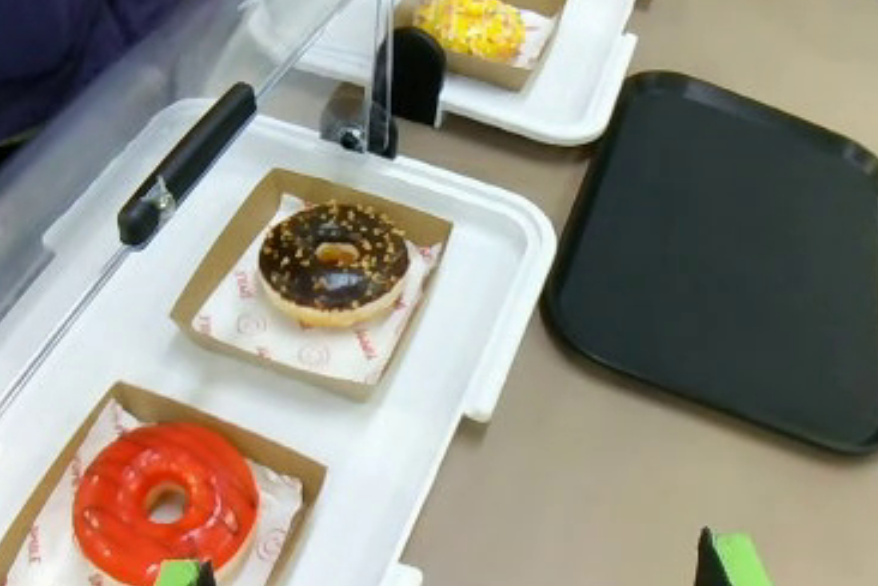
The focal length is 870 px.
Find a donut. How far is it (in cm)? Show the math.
Location: (185, 462)
Opposite edges: (74, 526), (253, 479)
Span in the image = sqrt((253 - 74)^2 + (526 - 479)^2) = 185 px
Real span: about 9.5 cm
Depth = focal length * real span / span in the image = 870 * 9.5 / 185 = 44.7 cm
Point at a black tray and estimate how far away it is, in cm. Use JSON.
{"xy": [730, 262], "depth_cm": 60.7}
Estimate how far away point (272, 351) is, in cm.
52.1
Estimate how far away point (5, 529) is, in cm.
40.3
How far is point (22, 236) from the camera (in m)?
0.33
